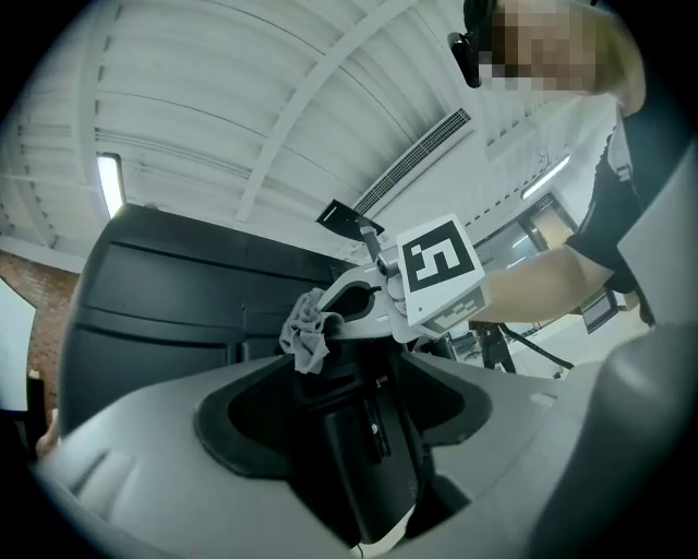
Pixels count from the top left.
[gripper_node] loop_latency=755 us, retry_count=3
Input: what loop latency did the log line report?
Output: 755 us
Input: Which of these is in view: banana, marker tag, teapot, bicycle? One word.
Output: marker
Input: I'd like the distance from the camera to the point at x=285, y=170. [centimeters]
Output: 129.0 cm
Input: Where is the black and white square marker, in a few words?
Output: on the white handheld device
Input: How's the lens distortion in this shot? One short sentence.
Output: It's a strong fisheye view with dark, vignetted corners.
